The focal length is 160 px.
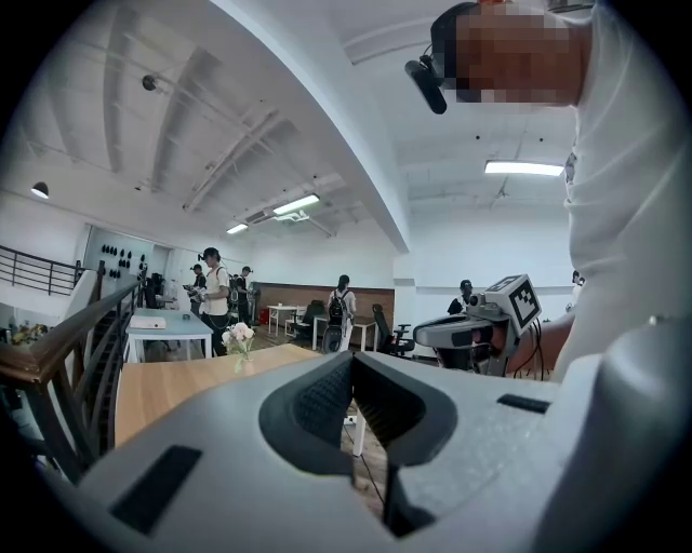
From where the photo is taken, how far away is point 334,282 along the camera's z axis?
13.452ft

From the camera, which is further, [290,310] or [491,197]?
[290,310]

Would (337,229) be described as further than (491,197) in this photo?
Yes

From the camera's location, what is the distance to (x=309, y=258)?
14.988ft

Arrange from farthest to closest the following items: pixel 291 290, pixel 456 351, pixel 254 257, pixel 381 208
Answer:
1. pixel 254 257
2. pixel 291 290
3. pixel 381 208
4. pixel 456 351

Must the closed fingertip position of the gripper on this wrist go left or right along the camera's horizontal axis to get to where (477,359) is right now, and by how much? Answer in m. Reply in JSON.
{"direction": "right", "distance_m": 0.180}

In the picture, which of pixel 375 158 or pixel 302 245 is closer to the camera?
pixel 375 158

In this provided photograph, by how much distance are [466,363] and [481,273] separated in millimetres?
3394

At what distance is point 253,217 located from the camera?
11.266 ft

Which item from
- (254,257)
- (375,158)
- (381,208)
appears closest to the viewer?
(375,158)

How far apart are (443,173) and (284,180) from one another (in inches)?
119.81

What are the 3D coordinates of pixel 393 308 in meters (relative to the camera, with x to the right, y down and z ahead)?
(0.935, 0.751, 3.408)

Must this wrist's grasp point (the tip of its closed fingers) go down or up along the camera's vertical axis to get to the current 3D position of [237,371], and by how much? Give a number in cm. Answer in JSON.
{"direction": "down", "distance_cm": 39.3}

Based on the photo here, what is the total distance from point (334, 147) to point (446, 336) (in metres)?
1.188

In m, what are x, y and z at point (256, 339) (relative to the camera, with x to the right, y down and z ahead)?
(-2.152, 1.538, 3.336)

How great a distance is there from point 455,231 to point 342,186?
2448 mm

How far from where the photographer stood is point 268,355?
101.3 cm

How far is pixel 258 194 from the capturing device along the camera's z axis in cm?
347.1

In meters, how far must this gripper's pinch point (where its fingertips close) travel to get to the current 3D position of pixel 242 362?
0.818

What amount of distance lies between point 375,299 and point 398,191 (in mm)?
2273

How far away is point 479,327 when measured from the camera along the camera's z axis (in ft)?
0.599

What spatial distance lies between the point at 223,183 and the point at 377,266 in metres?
4.152

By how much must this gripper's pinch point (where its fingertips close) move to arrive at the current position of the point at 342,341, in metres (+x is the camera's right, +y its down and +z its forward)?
(-0.137, 1.139, 2.603)

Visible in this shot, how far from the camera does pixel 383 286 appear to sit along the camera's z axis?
11.621ft

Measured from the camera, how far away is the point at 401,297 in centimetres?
319.7

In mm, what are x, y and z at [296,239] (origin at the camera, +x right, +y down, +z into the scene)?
(-1655, -1083, 4917)

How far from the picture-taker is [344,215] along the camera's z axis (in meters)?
3.890
